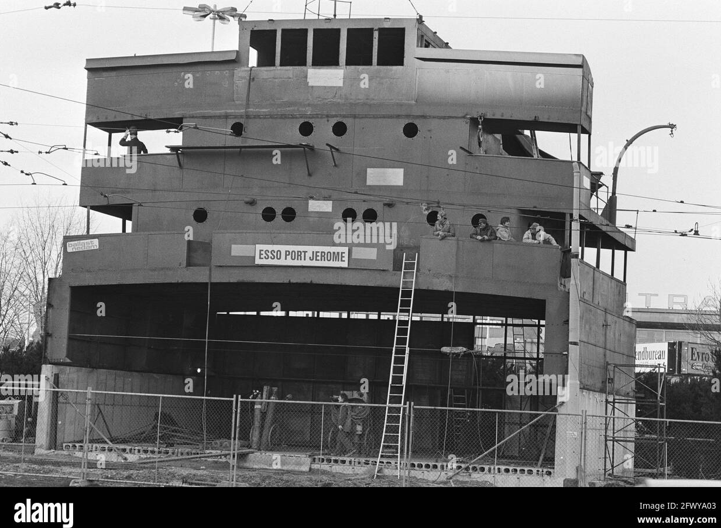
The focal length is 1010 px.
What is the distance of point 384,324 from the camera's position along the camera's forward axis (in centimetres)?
3891

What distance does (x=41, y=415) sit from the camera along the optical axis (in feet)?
110

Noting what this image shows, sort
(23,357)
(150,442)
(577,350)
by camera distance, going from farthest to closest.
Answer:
1. (23,357)
2. (150,442)
3. (577,350)

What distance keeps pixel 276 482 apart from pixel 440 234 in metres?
9.74

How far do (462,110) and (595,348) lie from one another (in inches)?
348

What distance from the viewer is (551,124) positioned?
109ft

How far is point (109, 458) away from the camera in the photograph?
31977 millimetres

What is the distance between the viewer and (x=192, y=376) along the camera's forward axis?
134 feet

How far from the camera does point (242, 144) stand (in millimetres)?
34382

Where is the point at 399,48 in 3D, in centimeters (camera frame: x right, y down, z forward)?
(135, -750, 3513)

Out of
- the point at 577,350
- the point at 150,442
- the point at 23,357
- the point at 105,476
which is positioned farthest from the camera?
the point at 23,357

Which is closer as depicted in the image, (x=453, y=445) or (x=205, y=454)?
(x=205, y=454)

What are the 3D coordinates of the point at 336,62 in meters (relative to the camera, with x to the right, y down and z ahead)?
(-0.86, -7.16, 35.89)

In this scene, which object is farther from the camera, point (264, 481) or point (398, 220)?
point (398, 220)

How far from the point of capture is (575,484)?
27.7 meters

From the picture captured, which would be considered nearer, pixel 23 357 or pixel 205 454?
pixel 205 454

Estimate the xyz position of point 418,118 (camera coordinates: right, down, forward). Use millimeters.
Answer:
(1934, -4829, 33540)

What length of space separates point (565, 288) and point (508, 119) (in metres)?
6.09

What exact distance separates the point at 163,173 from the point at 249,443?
990cm

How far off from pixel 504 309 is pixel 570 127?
709cm

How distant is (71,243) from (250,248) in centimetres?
686

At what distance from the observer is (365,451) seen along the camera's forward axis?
31673mm
